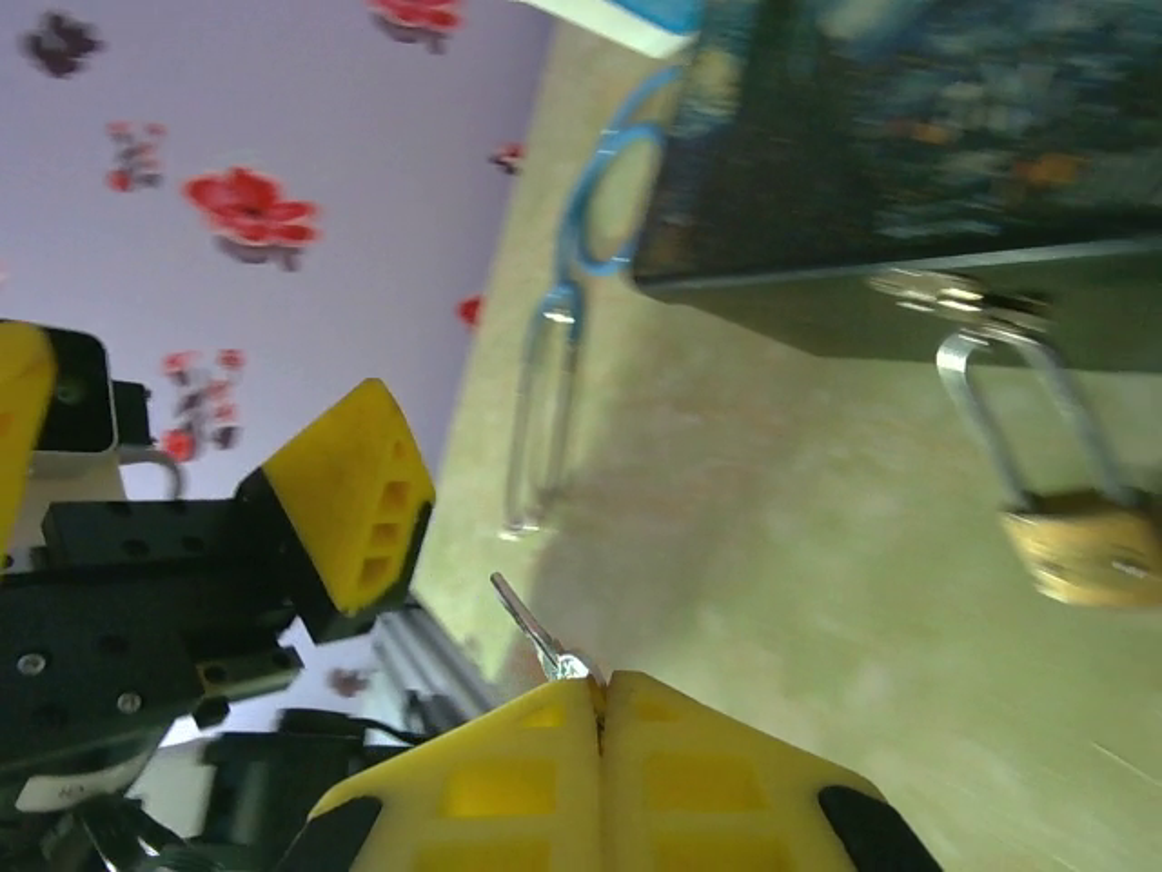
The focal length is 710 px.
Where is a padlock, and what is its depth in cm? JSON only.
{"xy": [1086, 544], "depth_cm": 15.6}
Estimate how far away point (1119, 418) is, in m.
0.176
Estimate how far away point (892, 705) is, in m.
0.212
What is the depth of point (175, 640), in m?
0.183
